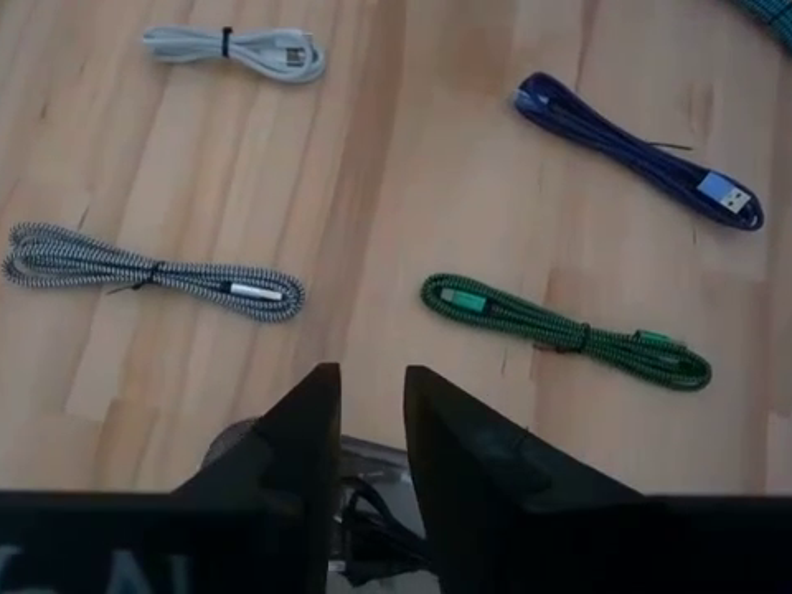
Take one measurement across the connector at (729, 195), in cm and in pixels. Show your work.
Actual size ~ 2.8 cm
Opposite edges: (705, 179), (744, 205)
Size in the image = sqrt((744 - 705)**2 + (205 - 179)**2) = 47 px
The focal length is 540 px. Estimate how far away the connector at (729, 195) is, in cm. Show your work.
Depth = focal length * actual size / size in the image = 540 * 2.8 / 47 = 32.2 cm
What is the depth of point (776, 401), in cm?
31.4
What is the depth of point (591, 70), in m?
0.353
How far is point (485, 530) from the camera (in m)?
0.068
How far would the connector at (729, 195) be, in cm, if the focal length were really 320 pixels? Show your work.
Depth = focal length * actual size / size in the image = 320 * 2.8 / 47 = 19.1 cm
